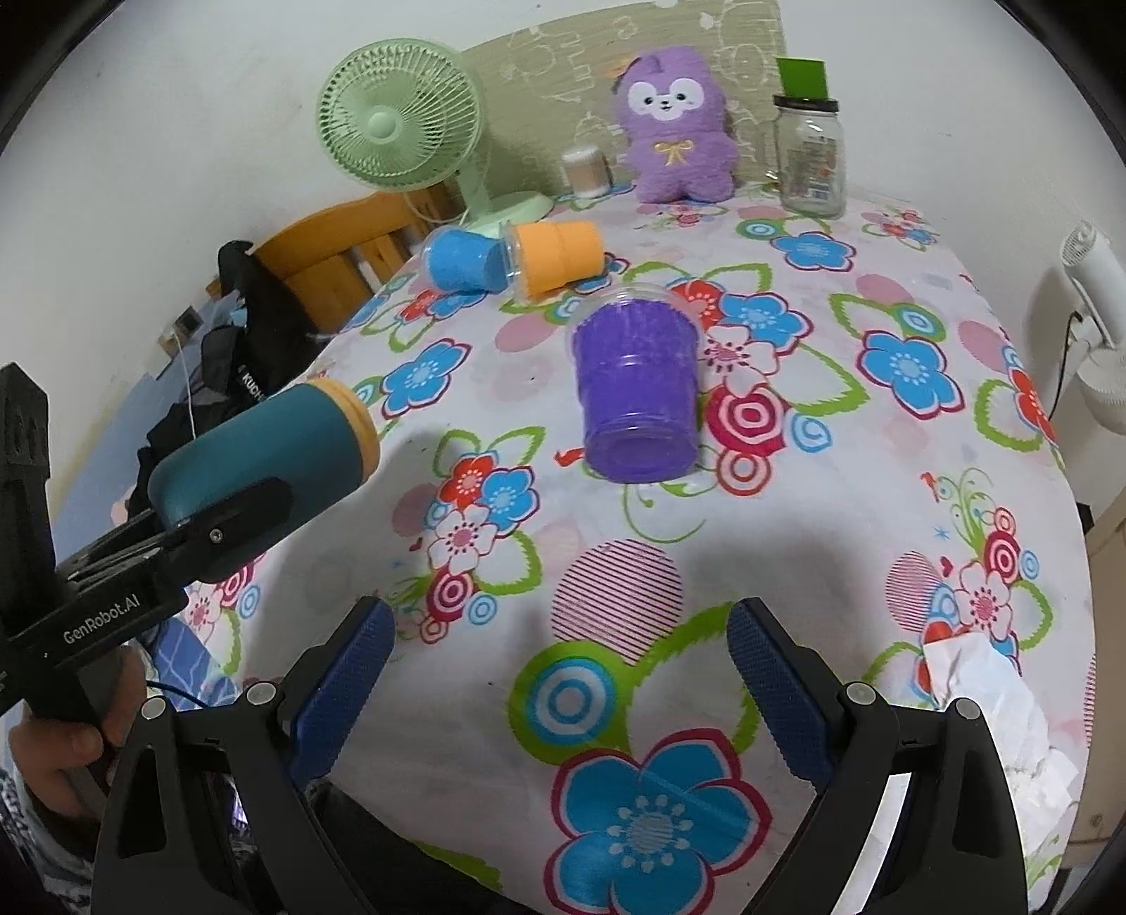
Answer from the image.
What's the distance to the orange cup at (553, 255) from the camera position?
Roughly 321 millimetres from the viewpoint.

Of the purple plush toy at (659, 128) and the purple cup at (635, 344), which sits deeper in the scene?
The purple plush toy, by depth.

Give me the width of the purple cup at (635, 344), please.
My estimate is 57 millimetres.

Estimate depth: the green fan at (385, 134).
341 millimetres from the camera.

